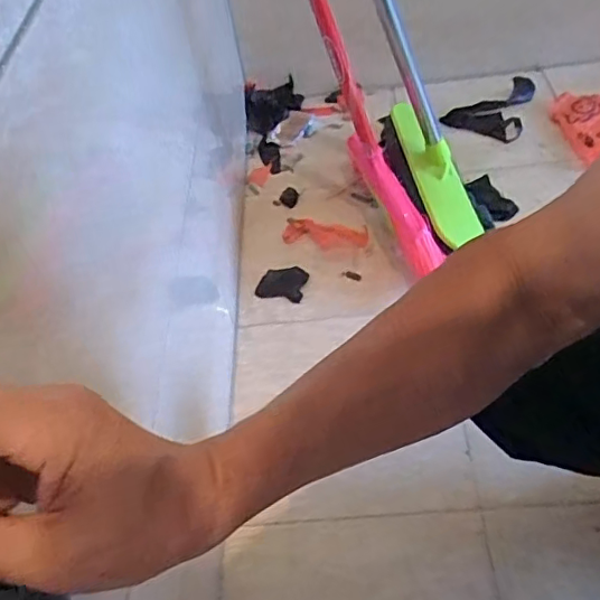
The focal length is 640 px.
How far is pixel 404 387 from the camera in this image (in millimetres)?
324

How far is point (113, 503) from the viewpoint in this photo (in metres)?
0.237

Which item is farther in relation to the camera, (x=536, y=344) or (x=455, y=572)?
(x=455, y=572)

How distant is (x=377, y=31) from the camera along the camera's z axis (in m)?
1.205

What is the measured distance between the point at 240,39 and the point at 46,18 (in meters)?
0.880

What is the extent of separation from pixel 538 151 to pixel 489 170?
0.085 metres

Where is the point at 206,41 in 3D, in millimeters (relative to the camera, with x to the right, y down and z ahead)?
(-160, -442, 1101)

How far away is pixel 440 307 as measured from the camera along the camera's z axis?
1.099 ft

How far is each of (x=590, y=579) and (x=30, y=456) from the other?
628 millimetres

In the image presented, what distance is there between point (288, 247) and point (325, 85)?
422 mm

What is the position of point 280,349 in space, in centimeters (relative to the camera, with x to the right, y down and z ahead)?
(-2.8, 7.1, 91.8)

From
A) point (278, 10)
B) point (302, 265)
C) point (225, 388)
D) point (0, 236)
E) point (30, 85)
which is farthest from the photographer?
point (278, 10)

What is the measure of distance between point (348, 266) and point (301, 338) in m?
0.145

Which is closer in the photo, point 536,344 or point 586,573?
point 536,344

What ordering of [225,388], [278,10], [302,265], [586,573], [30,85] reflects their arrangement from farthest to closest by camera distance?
[278,10]
[302,265]
[225,388]
[586,573]
[30,85]

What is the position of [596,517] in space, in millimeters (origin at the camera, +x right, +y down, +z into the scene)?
(318, 234, 689)

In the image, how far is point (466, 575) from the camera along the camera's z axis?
0.681 meters

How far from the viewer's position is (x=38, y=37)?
392 mm

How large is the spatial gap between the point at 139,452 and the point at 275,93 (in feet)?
3.713

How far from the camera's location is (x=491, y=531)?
2.294ft

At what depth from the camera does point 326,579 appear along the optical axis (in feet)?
2.264

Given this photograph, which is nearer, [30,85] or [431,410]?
[431,410]

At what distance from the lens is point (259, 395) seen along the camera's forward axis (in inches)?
34.32
